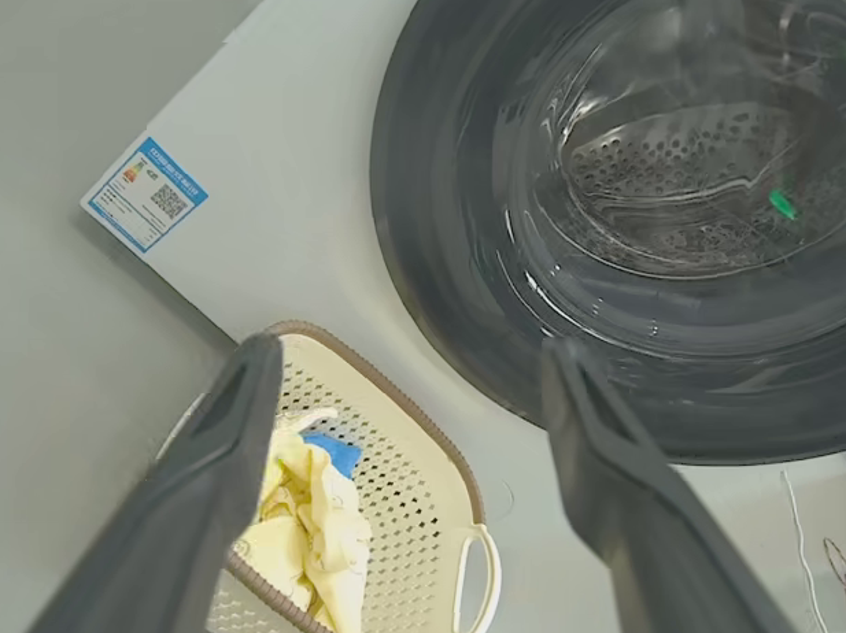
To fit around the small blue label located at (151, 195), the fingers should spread 7 cm.
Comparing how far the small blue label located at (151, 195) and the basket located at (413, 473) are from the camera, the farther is the basket.
